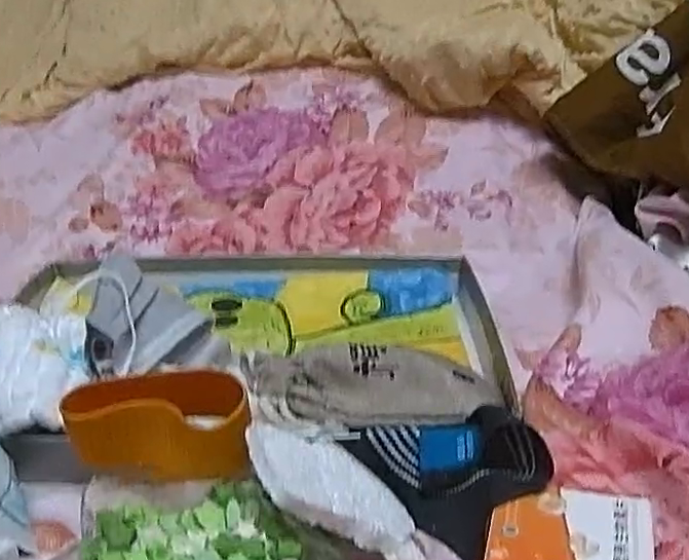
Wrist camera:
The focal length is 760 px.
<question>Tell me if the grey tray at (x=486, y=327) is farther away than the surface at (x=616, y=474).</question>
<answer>Yes</answer>
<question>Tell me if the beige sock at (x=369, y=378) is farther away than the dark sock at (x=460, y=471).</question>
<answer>Yes</answer>
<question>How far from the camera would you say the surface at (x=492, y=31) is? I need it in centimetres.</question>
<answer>75.1</answer>
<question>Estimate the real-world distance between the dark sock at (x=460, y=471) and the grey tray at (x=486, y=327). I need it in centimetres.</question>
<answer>16.6</answer>
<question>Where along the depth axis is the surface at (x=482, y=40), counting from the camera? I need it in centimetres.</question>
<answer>74.0</answer>
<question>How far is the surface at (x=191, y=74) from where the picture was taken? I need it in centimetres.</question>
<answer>84.9</answer>
